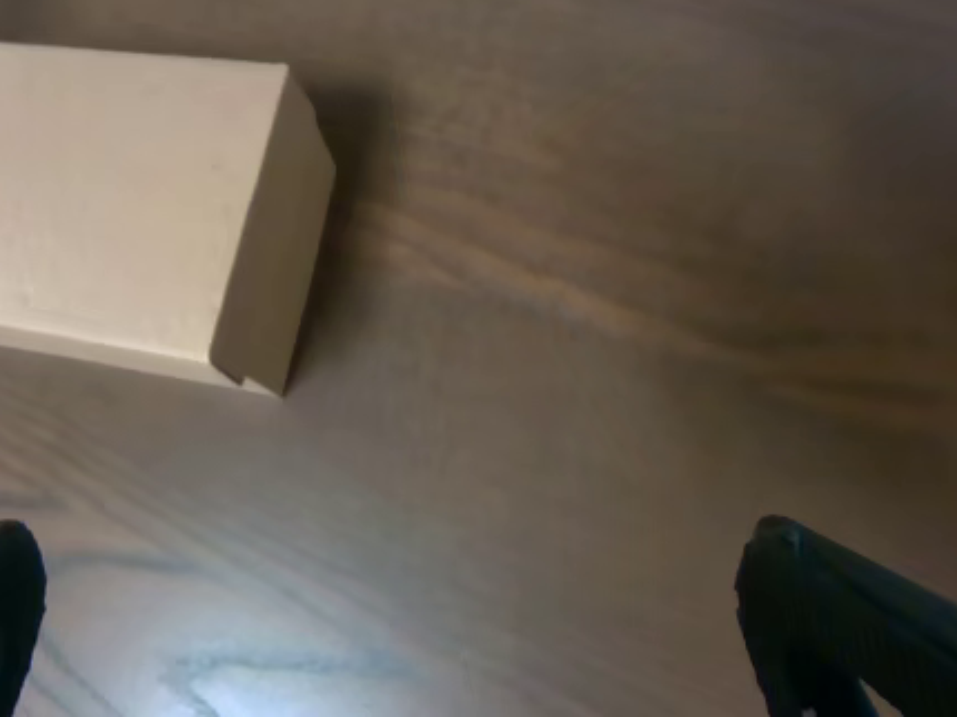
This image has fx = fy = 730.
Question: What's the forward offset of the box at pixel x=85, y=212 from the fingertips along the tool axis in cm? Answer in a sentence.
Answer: The box at pixel x=85, y=212 lies ahead of the gripper tips, along the gripper axis, by 22.4 cm.

